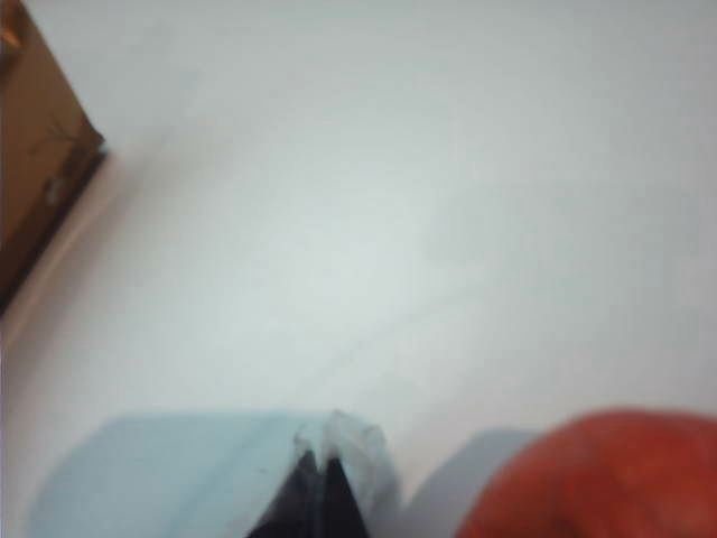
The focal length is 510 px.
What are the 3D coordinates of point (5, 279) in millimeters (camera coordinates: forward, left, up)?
(138, 98, -3)

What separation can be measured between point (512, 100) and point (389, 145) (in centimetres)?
5.5

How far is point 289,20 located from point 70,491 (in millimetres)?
191

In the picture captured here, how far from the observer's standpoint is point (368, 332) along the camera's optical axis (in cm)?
14.3

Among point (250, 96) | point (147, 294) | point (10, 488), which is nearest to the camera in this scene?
point (10, 488)

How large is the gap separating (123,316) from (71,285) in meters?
0.020

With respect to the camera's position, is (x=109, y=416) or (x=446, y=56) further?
(x=446, y=56)

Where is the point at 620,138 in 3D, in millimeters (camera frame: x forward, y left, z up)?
(189, -93, 49)

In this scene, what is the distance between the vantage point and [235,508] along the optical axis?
11.9cm

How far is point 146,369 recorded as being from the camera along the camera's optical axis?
0.135 metres

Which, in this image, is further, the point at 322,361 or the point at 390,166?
the point at 390,166

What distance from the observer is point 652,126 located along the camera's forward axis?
0.193m

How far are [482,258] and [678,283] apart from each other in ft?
0.196

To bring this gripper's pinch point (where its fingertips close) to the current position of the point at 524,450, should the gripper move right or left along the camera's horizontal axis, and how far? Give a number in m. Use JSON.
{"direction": "right", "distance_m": 0.049}

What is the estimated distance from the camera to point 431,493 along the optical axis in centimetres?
12.2

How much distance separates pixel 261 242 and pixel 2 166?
69 millimetres

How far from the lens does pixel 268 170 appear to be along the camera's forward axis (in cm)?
17.4

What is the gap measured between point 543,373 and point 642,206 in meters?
0.074

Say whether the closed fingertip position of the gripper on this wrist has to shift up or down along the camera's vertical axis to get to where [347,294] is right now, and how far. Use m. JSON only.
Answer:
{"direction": "up", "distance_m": 0.031}

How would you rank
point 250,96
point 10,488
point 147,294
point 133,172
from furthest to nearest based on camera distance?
point 250,96
point 133,172
point 147,294
point 10,488

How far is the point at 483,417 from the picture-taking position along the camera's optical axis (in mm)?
132

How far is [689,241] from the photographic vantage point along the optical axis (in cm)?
16.5

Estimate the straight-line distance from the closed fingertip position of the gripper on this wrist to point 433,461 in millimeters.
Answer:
41

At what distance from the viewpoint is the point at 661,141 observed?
0.189 m

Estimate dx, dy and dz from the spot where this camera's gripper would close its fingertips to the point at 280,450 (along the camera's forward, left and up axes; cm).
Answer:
(3.1, 1.2, -0.6)

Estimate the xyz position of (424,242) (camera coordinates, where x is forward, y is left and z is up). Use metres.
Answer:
(0.161, -0.018, 0.009)

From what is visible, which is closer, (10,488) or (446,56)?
(10,488)
